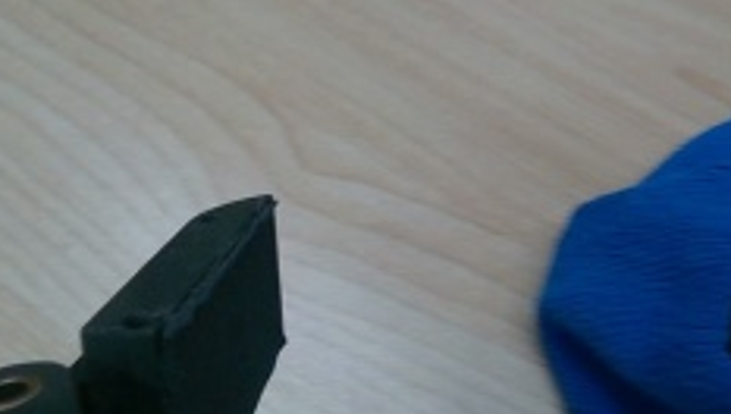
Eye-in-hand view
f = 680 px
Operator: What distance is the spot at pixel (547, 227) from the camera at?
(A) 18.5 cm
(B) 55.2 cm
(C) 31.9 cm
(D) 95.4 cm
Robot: (A)
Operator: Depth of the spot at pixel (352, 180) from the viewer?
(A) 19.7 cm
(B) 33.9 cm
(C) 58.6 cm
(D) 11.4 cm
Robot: (A)
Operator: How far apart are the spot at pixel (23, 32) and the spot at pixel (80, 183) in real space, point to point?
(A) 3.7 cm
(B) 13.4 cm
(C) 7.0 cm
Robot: (C)
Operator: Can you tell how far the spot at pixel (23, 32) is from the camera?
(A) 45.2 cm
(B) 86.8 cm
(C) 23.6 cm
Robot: (C)
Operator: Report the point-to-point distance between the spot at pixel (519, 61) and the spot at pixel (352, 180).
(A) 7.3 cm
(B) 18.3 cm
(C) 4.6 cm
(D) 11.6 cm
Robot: (A)
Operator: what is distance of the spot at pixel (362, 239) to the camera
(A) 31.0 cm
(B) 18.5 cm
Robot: (B)
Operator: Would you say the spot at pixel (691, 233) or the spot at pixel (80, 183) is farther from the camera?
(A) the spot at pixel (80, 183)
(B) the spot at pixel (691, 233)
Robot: (A)
